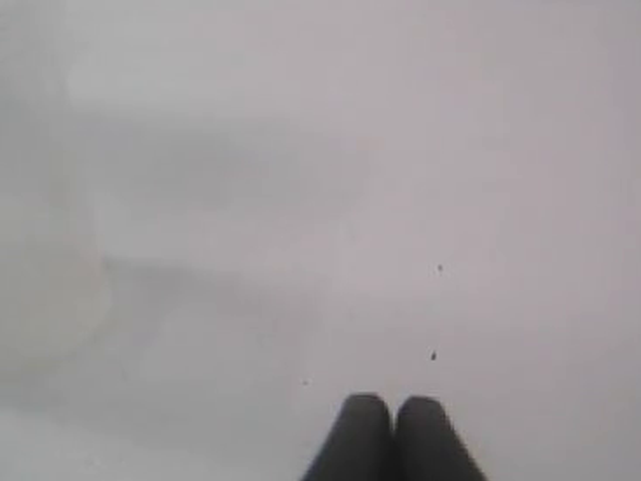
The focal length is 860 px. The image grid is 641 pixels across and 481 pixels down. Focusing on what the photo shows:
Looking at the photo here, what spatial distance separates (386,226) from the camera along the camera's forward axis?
418mm

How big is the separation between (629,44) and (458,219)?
0.856ft

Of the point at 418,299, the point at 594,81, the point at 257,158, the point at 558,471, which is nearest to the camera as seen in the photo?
the point at 558,471

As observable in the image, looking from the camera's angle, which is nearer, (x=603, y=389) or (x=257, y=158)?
(x=603, y=389)

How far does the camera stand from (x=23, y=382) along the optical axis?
1.110 ft

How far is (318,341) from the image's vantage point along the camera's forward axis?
352mm

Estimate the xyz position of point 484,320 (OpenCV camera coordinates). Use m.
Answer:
(0.070, 0.034, 0.360)

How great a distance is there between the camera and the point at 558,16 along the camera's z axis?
25.10 inches

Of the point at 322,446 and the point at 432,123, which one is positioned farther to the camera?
the point at 432,123

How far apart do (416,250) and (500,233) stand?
1.72 inches

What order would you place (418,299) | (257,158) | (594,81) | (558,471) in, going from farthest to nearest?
(594,81) → (257,158) → (418,299) → (558,471)

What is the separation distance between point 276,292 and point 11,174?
0.130 meters

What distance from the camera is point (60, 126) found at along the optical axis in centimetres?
30.2

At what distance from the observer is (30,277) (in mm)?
312

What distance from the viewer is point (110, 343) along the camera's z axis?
0.355m

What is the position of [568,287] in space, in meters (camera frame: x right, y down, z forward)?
(0.111, 0.021, 0.377)

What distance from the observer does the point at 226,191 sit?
17.59 inches

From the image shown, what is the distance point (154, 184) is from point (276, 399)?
16.9cm

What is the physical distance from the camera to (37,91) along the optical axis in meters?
0.282

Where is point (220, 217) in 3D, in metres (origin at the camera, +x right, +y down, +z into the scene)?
(-0.048, -0.011, 0.426)

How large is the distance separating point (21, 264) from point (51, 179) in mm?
32

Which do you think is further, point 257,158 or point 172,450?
point 257,158

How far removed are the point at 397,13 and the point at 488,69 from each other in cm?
11.2
